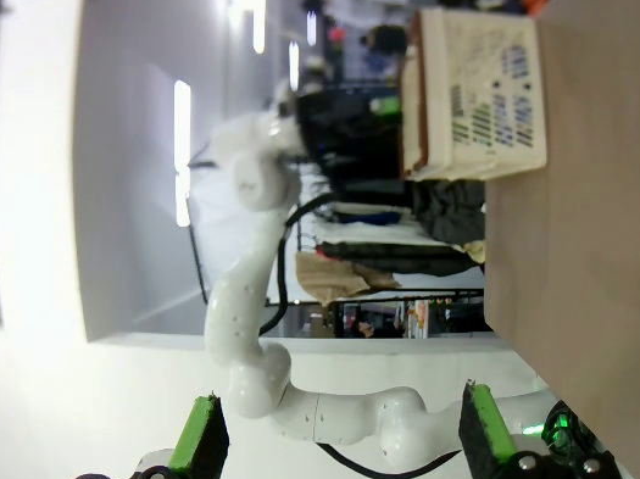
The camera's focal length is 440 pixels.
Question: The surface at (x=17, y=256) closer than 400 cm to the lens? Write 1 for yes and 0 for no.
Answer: 1

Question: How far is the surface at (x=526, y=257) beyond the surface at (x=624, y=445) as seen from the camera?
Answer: 38 cm

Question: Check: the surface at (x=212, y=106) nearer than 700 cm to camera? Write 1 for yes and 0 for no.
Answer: 1

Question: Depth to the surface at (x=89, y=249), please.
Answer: 182 cm

